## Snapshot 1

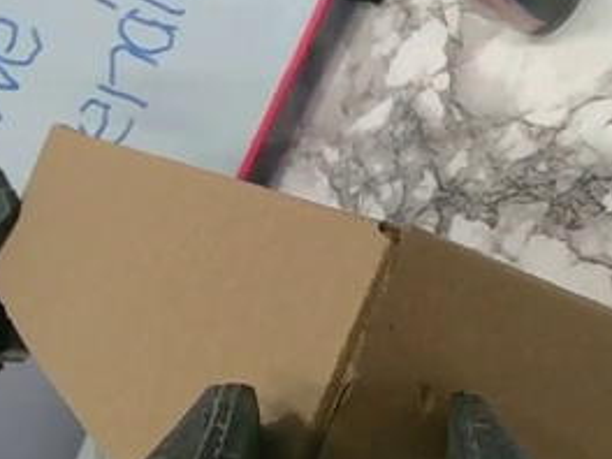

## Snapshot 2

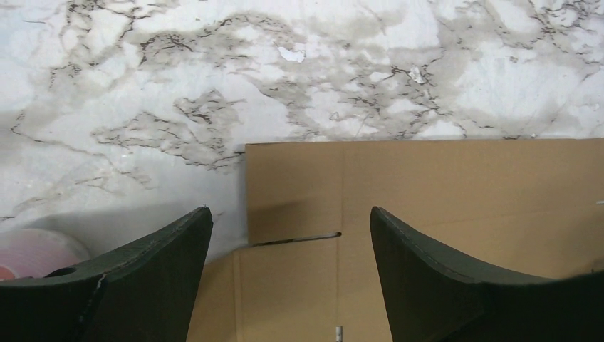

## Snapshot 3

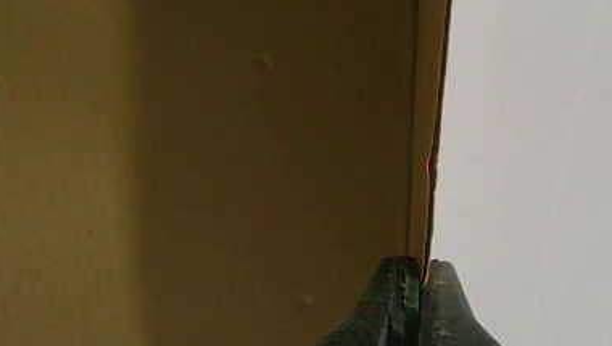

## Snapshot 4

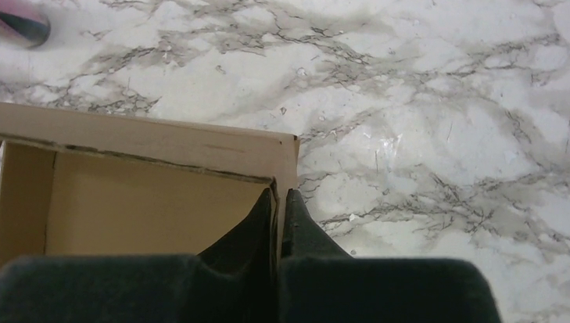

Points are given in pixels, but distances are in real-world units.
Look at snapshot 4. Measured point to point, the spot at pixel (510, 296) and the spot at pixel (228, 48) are 39.7 centimetres apart.
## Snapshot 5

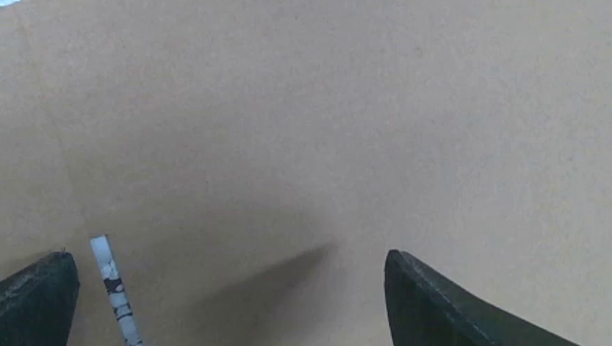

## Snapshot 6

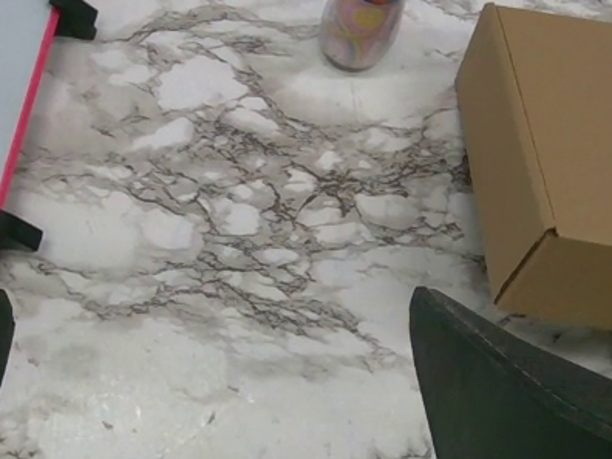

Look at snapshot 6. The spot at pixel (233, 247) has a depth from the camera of 39.6 centimetres.
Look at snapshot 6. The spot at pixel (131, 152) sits 40.7 centimetres from the camera.
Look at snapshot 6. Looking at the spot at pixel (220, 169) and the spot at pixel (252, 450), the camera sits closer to the spot at pixel (252, 450).
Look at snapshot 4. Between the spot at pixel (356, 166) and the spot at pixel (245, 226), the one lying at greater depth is the spot at pixel (356, 166).
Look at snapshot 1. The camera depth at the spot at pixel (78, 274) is 26.6 centimetres.
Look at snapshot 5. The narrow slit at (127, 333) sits 15.6 centimetres from the camera.
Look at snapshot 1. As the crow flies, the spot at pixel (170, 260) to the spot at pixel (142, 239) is 2.2 centimetres.
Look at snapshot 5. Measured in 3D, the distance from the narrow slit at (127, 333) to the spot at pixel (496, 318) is 9.8 centimetres.
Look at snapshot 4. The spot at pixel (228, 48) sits 35.9 centimetres from the camera.
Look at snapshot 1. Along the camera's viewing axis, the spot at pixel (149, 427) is 18.3 centimetres out.
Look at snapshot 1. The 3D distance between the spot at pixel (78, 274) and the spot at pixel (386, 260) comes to 14.6 centimetres.
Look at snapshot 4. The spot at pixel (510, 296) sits 35.1 centimetres from the camera.
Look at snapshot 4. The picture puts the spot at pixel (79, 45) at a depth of 36.6 centimetres.
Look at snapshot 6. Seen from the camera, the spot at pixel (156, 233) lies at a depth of 39.1 centimetres.
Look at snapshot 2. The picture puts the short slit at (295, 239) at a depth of 18.8 centimetres.
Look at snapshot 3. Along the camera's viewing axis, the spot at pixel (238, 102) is 18.2 centimetres out.
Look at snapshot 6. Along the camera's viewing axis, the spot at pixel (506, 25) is 39.3 centimetres out.
